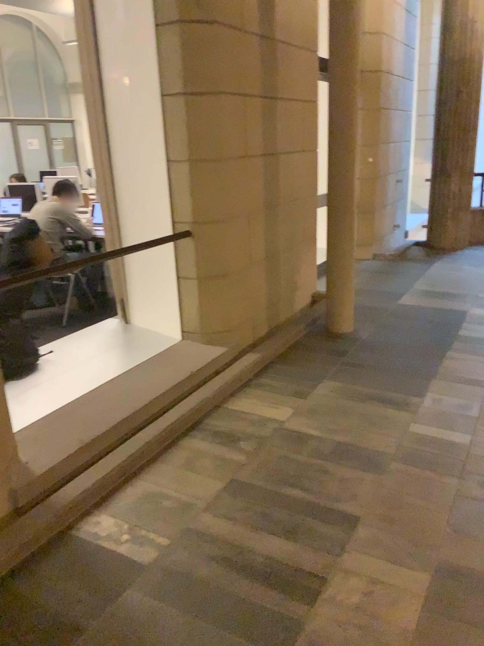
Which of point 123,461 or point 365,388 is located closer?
point 123,461

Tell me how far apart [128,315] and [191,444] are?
5.77 feet

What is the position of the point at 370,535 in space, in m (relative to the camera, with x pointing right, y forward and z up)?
(0.50, 2.05, -0.84)

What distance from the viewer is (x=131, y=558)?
198 cm

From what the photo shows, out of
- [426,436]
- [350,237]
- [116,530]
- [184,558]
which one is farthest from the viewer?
[350,237]

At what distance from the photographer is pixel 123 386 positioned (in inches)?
124

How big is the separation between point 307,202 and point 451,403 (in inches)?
87.1

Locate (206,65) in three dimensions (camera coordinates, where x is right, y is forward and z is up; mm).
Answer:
(-210, 3285, 1536)

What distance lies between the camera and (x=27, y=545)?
2.01 meters

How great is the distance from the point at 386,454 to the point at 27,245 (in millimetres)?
3358

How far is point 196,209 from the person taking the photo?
137 inches

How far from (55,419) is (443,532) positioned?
191 cm

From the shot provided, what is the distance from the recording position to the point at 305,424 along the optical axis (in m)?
2.89

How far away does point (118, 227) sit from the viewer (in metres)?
4.10

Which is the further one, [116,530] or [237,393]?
[237,393]

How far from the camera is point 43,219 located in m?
4.65

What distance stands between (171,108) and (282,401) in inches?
76.7

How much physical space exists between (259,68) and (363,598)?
3325mm

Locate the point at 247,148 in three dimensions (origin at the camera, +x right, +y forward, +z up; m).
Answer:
(0.04, 3.73, 1.17)

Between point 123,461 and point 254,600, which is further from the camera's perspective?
point 123,461

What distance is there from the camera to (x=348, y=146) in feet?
12.9

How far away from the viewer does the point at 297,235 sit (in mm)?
4500

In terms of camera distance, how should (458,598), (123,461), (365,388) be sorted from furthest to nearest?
(365,388), (123,461), (458,598)
